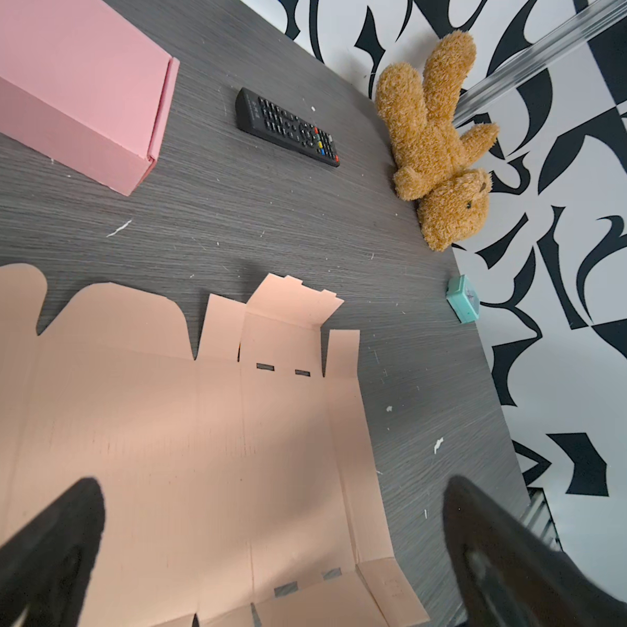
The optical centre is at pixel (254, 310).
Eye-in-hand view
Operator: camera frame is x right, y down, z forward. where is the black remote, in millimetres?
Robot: (7, -176, 379)
